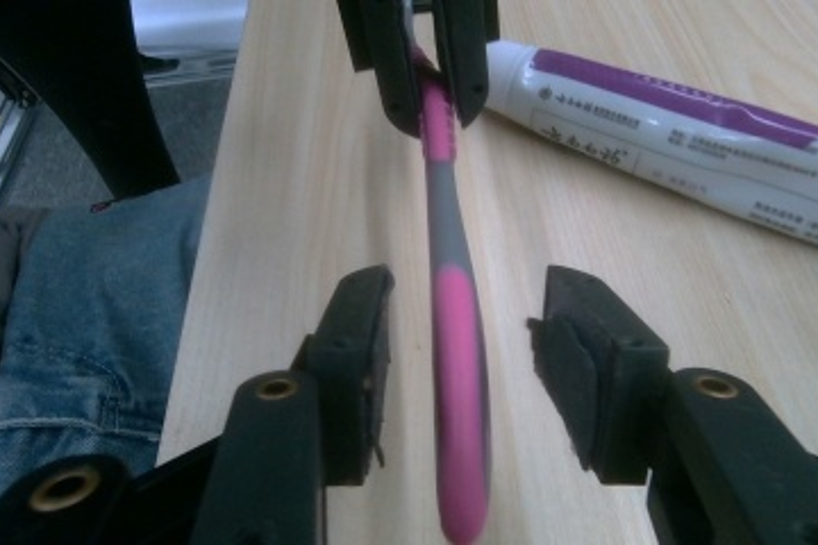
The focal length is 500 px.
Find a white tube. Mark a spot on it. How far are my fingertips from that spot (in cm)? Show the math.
Where the fingertips would meet: pixel (461, 302), depth ~ 11.2 cm
White tube: pixel (798, 178), depth ~ 16.0 cm
Forward = object depth - fingertip depth = 16.0 - 11.2 = 4.8 cm
Right of the fingertips ~ 11.4 cm
Down from the fingertips ~ -3.8 cm
Distance = sqrt(forward**2 + right**2 + down**2) = sqrt(4.8**2 + 11.4**2 + (-3.8)**2) = 12.9 cm
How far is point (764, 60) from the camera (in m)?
0.224
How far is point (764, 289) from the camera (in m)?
0.167
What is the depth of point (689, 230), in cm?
18.1
